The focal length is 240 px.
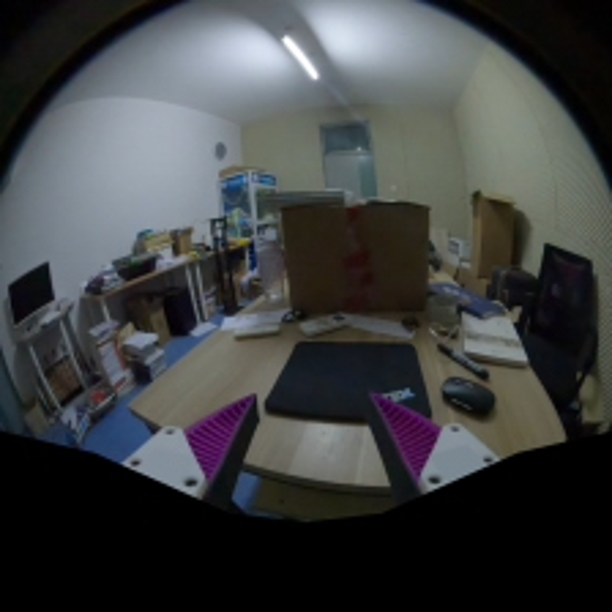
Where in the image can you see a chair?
[566,307]

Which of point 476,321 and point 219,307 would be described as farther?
point 219,307

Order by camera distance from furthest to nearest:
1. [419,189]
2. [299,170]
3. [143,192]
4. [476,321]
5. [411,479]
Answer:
[299,170] → [419,189] → [143,192] → [476,321] → [411,479]

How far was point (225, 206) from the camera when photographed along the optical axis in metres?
3.418

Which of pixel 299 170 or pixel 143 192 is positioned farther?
pixel 299 170

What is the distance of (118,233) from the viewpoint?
1.742 metres

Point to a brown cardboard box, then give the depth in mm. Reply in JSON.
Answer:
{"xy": [356, 258], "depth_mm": 626}

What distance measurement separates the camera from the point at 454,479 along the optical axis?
0.182ft

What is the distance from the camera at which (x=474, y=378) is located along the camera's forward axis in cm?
34.5

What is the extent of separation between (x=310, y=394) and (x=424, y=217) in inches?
20.82

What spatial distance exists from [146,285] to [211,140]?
2.530 m

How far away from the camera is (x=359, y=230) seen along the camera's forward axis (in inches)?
23.56

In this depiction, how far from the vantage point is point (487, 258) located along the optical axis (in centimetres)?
165.2

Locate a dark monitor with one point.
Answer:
(31, 293)

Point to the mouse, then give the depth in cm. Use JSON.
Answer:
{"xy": [468, 394], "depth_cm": 28.2}

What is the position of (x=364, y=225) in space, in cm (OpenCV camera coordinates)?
(15.3, -21.0, 59.1)

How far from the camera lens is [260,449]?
0.892 ft

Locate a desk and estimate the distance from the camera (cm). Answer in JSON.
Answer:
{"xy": [170, 266], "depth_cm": 197.9}

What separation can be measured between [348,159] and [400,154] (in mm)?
867

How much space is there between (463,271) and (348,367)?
7.680 feet

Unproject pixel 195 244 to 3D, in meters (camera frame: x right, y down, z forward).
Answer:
(-1.420, -0.779, 2.758)

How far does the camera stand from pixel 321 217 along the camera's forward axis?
1.982 ft

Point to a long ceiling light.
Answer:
(301,56)
